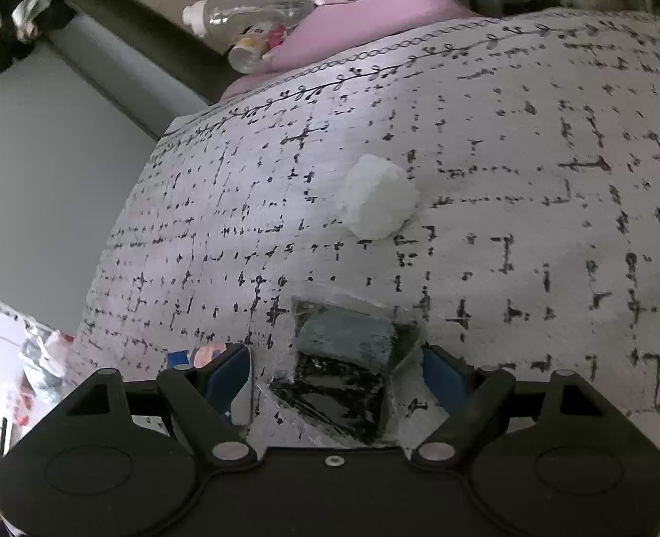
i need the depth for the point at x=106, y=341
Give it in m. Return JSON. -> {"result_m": 0.333}
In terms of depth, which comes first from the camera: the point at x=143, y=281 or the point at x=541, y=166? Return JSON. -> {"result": "point at x=541, y=166"}
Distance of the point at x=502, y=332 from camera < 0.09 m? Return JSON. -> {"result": false}
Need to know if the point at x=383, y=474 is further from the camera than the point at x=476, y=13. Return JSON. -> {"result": false}
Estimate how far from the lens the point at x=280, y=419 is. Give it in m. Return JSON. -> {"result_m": 0.181}
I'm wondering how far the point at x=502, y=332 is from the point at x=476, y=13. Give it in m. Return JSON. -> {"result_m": 0.351}
